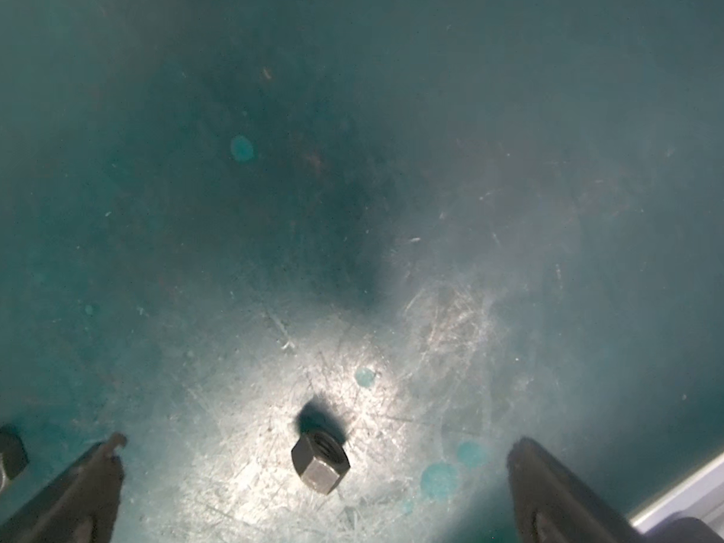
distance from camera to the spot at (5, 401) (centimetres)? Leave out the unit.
16.1

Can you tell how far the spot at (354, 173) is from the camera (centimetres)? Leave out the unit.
16.0

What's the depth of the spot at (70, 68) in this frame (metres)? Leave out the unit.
0.142

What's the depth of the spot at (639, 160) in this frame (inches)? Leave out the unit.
6.7

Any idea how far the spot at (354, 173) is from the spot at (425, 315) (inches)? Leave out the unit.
2.5

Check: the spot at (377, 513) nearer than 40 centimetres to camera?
yes

